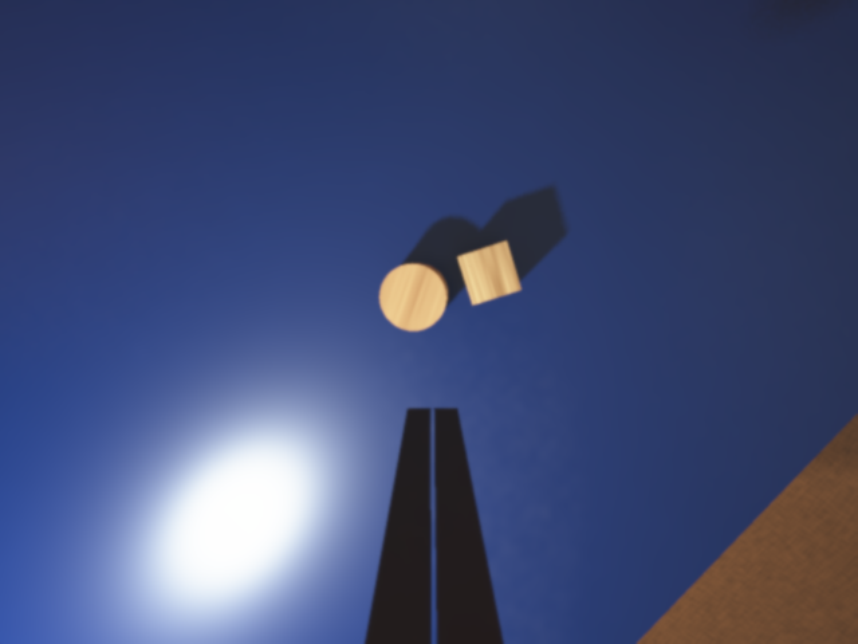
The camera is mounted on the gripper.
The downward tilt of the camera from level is 80 deg.
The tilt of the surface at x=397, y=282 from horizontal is 0 deg.
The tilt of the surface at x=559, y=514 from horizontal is 0 deg.
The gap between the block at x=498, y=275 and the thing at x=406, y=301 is 0.011 m.
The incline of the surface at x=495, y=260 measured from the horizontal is 0 deg.
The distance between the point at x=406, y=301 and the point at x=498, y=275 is 0.046 m.
